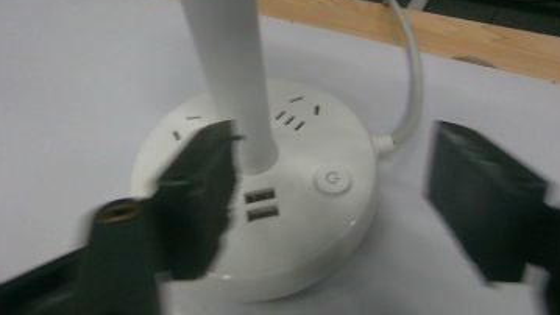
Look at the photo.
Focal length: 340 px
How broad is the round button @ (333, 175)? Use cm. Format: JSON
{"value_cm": 1.5}
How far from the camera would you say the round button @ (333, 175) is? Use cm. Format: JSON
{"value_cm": 15.1}
